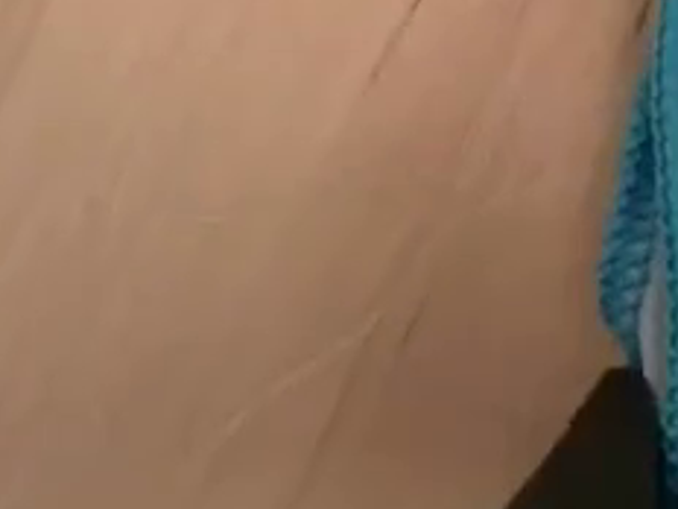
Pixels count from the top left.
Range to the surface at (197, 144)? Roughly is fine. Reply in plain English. Looks like 100 mm.
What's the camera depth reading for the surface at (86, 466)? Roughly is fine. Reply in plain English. About 101 mm.
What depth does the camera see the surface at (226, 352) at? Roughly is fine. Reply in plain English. About 100 mm from the camera.
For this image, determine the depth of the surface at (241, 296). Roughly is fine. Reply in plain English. Somewhere near 99 mm.
